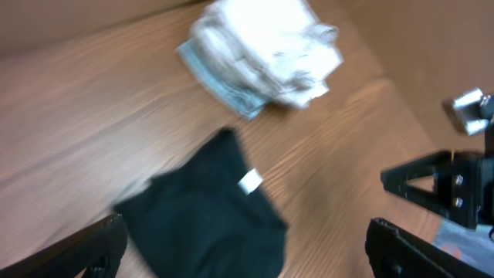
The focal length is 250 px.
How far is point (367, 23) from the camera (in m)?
0.75
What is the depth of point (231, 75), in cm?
45.7
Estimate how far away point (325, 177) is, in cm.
55.5
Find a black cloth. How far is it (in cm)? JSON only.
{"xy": [208, 230], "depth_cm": 36.9}
